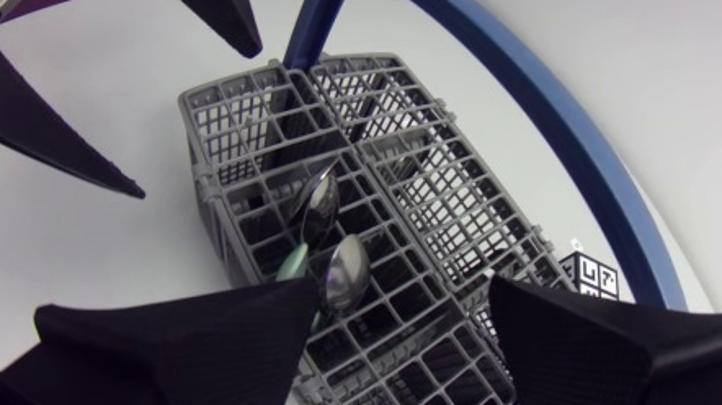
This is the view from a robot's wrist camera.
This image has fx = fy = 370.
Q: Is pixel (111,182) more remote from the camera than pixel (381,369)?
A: No.
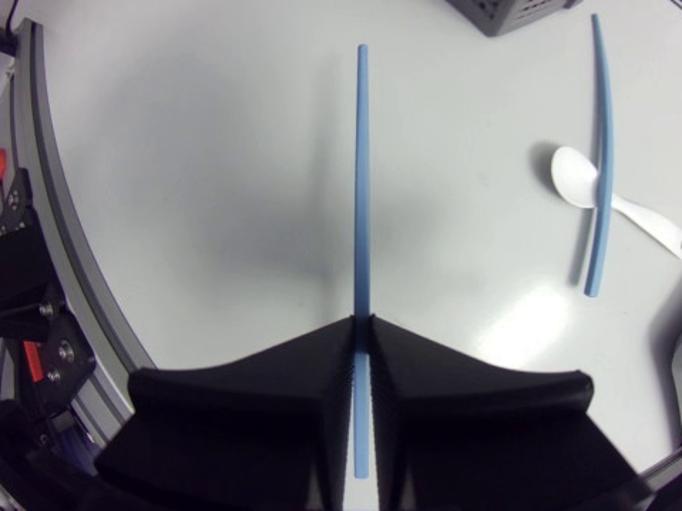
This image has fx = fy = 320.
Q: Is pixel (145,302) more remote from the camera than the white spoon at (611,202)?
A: Yes.
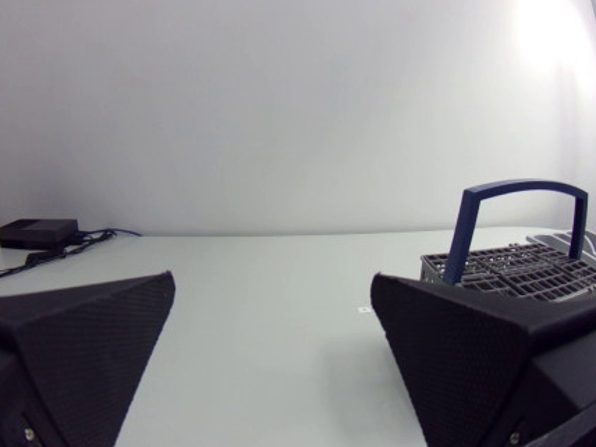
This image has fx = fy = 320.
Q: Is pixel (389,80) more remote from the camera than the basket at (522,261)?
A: Yes.
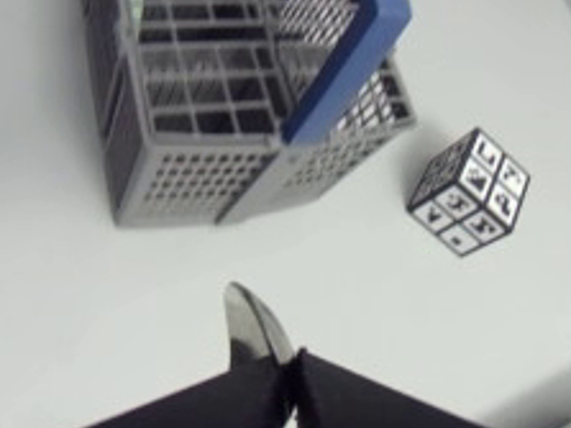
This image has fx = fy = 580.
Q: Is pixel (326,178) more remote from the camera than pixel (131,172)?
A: Yes.
